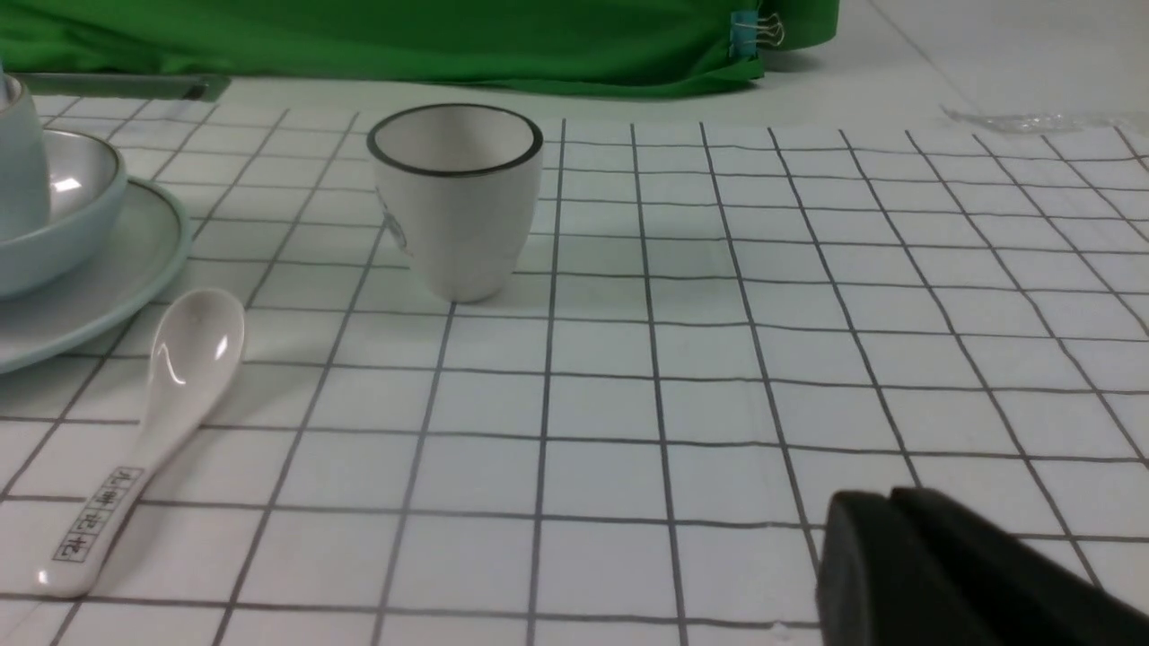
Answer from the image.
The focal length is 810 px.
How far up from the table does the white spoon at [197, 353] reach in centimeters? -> 2.7
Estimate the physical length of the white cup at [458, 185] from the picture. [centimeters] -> 9.4
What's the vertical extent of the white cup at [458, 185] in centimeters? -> 7.7
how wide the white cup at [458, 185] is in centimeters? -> 6.6
